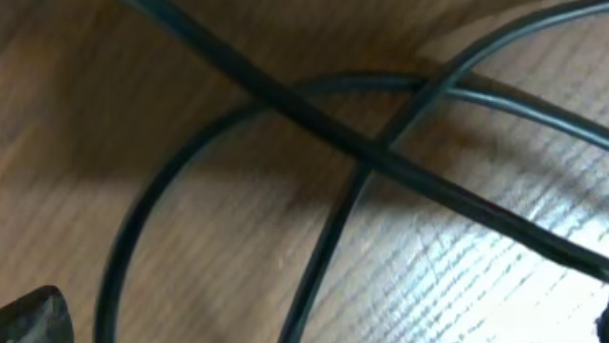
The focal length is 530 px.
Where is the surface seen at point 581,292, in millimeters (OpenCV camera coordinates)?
(75, 33, 141)

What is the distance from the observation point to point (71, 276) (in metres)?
0.17

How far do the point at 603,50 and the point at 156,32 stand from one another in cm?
11.9

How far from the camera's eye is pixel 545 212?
0.14 meters

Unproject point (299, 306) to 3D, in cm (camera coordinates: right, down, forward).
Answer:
(-0.1, 3.9, 15.7)

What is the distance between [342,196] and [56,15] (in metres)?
0.10

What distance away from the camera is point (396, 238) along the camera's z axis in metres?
0.15

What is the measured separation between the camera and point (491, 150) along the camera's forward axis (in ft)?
0.46

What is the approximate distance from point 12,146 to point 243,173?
7.4 cm

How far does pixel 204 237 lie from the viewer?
0.16 m

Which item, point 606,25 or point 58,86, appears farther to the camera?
point 58,86

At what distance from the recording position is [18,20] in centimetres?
15.8

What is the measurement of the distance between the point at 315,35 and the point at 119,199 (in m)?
0.08

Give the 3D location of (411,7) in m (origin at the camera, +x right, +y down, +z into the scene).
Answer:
(0.028, -0.043, 0.136)

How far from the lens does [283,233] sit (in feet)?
0.51

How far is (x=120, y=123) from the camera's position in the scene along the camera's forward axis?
0.517 ft

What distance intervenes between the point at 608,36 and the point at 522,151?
0.04 metres

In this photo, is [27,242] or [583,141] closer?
[583,141]

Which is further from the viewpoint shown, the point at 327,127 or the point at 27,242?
the point at 27,242

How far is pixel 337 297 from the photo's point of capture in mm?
155
